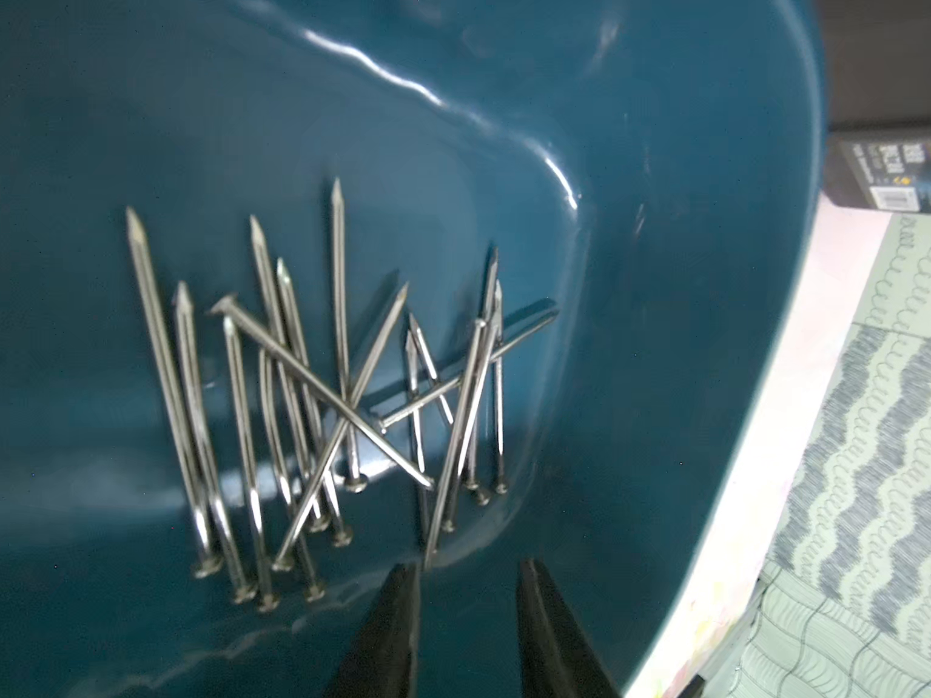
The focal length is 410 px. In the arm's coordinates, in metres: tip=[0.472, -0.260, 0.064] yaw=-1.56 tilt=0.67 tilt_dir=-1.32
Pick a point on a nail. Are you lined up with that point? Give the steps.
Nail: at (207, 564)
Spot straight below the gripper: (392, 499)
Gap right in the picture ≈ -0.048 m
Gap up in the picture ≈ 0.006 m (as if seen from straight overhead; perspective puts the point's pixel below the landing spot)
Picture right, in the arm's axes = (cos(yaw), sin(yaw)) = (cos(-1.56), sin(-1.56)) = (0.011, -1.000)
Picture up, in the arm's axes = (-sin(yaw), cos(yaw)) = (1.000, 0.011)
Move = gap right * picture right + gap up * picture up = -0.048 * (0.011, -1.000) + 0.006 * (1.000, 0.011) = (0.005, 0.048) m
Goal = tip + move = (0.472, -0.260) + (0.005, 0.048) = (0.477, -0.212) m
Length of the move = sqrt(0.005^2 + 0.048^2) = 0.048 m
Lined up (within 0.02 m)? 0.048 >= 0.02, so no
